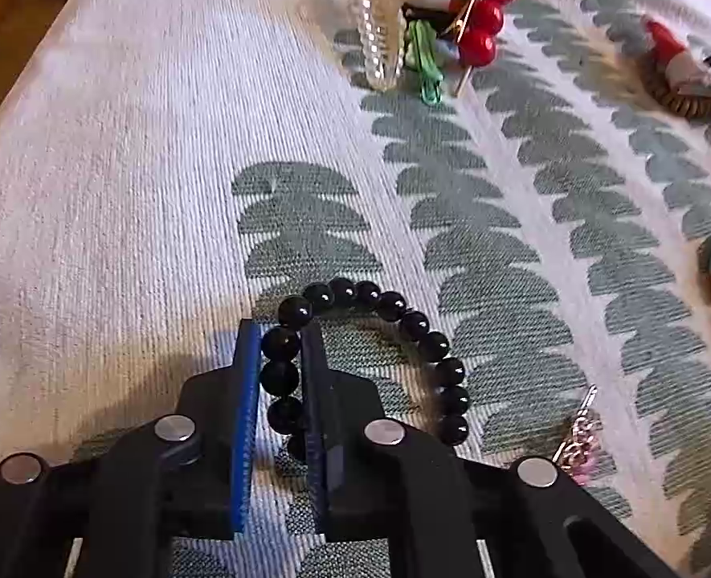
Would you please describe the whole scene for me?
A black two-jawed gripper reaches over a pale cloth printed with grey-green leaf-like shapes, with its jaws on either side of part of a black beaded bracelet. Several small accessories lie around it, including a pearly white beaded item, a green clip-like item and something with shiny red beads near the top. A small item with pink beads and a metal pin lies to the right.
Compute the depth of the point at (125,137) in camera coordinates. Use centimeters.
18.9 centimeters
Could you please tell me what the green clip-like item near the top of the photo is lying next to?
A pearly white beaded item
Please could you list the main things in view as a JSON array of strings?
["black gripper", "black beaded bracelet", "pale cloth with grey-green leaf pattern", "pearly white beaded item", "green clip-like item", "item with shiny red beads", "small item with pink beads and a metal pin", "red and white item with a brown coil"]
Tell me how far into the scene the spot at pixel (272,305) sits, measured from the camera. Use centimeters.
15.8 centimeters
